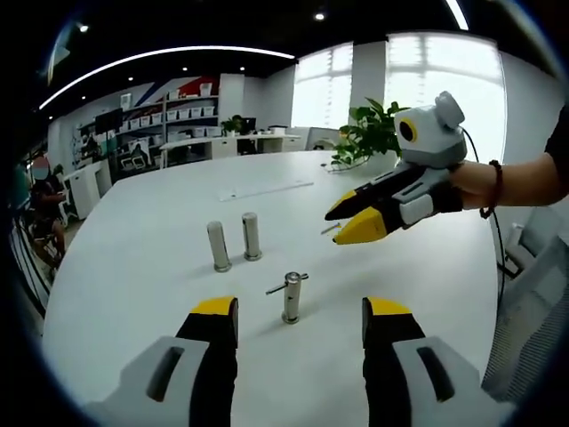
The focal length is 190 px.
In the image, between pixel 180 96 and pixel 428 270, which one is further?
pixel 180 96

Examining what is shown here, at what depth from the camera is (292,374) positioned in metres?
0.12

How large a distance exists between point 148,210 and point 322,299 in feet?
1.45

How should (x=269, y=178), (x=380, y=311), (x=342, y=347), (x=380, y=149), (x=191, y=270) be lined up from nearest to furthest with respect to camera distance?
(x=380, y=311), (x=342, y=347), (x=191, y=270), (x=269, y=178), (x=380, y=149)

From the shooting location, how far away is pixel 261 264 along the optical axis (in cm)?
24.8

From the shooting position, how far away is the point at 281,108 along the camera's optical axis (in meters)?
4.35

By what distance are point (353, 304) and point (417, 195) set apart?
0.448 feet

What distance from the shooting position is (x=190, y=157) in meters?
3.33

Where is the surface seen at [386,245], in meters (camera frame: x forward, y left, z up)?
(0.299, -0.157, -0.051)

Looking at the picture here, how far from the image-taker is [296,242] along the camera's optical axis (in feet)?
0.98

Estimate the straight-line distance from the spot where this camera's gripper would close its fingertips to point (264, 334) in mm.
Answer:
77

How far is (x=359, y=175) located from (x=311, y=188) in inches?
11.87

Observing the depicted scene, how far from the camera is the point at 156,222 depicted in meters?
0.32

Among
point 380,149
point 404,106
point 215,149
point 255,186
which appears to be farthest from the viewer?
point 215,149

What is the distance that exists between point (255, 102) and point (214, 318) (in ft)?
20.05

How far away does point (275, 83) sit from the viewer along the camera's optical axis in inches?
170.07

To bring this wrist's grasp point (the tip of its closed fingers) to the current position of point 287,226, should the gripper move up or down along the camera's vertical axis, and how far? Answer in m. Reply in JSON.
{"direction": "up", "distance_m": 0.041}

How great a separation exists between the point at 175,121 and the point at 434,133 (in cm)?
527.4

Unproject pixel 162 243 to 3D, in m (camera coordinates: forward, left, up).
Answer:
(0.261, 0.230, -0.046)

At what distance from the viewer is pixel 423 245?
30.5cm

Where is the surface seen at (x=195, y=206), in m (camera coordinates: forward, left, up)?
(0.393, 0.235, 0.023)

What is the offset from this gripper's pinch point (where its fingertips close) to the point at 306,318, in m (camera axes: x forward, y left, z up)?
(0.061, -0.007, -0.047)

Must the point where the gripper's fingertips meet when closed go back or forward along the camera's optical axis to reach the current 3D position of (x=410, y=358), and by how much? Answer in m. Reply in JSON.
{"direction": "back", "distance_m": 0.069}

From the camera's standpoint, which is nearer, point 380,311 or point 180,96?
point 380,311

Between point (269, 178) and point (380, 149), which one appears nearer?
point (269, 178)

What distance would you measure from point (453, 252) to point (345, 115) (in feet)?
10.57

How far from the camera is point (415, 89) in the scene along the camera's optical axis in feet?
5.47
